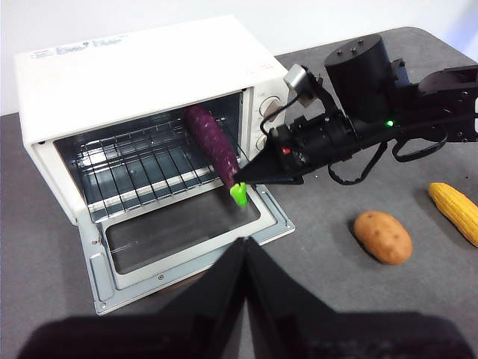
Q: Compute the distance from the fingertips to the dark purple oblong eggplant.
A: about 39.8 cm
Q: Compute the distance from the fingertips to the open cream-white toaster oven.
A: about 42.4 cm
